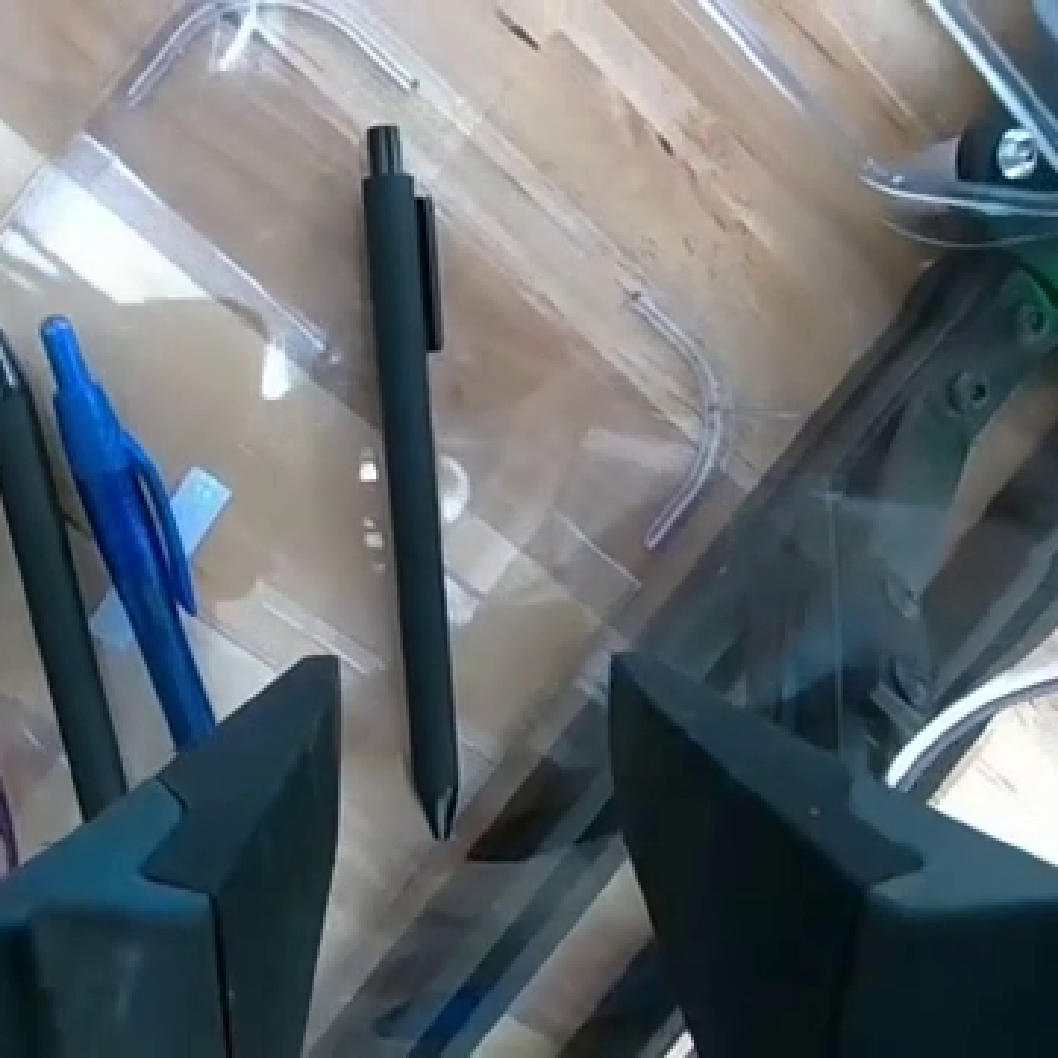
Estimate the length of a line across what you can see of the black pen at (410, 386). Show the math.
Physical size ≈ 15.0 cm
Edge pixels: (392, 127), (443, 839)
Apparent size = sqrt((443 - 392)^2 + (839 - 127)^2) = 714 px
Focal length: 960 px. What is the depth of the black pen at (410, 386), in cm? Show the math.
Distance from the camera = focal length * physical size / apparent size = 960 * 15.0 / 714 = 20.2 cm
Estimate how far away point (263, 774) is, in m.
0.074
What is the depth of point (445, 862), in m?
0.219
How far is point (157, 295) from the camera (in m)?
0.186
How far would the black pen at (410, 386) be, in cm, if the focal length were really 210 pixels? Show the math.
Distance from the camera = focal length * physical size / apparent size = 210 * 15.0 / 714 = 4.4 cm
